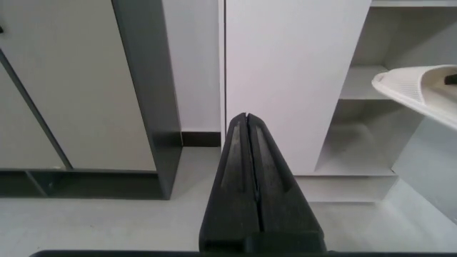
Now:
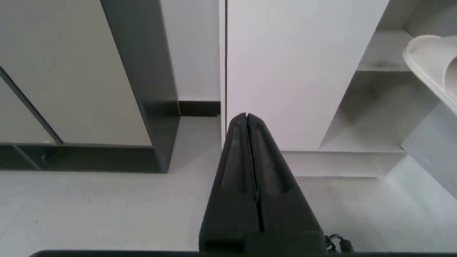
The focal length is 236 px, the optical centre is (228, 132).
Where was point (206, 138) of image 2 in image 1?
[207, 166]
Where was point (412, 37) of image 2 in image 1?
[388, 70]
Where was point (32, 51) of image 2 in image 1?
[59, 83]
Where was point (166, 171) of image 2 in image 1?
[169, 198]
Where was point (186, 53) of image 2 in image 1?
[190, 88]
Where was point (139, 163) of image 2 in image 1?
[142, 190]
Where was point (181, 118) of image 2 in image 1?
[184, 148]
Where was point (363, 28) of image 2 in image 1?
[339, 60]
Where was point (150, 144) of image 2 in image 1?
[154, 169]
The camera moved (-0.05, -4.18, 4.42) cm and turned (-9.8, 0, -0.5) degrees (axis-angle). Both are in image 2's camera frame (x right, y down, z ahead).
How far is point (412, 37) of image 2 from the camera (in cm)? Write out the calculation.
In image 1: (388, 70)
Lens distortion: small
With the camera's turn undone = (388, 70) rotated by (9.8, 0, 0.5) degrees = (399, 26)
Shift in x = 399 - 412 = -13 px
Pixels from centre = 399 - 228 = 171 px
Depth = (focal length * move right - pixels from centre * move ahead) / shift = (236 * (-0.05) - 171 * 4.42) / (-13) = (-11.8 - 755.82) / (-13) = -767.62 / (-13) = 59.0 cm
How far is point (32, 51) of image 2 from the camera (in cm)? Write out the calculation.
In image 1: (59, 83)
Lens distortion: small
With the camera's turn undone = (59, 83) rotated by (9.8, 0, 0.5) degrees = (51, 37)
Shift in x = 51 - 32 = 19 px
Pixels from centre = 51 - 228 = -177 px
Depth = (focal length * move right - pixels from centre * move ahead) / shift = (236 * (-0.05) - (-177) * 4.42) / 19 = (-11.8 - (-782.34)) / 19 = 770.54 / 19 = 40.6 cm
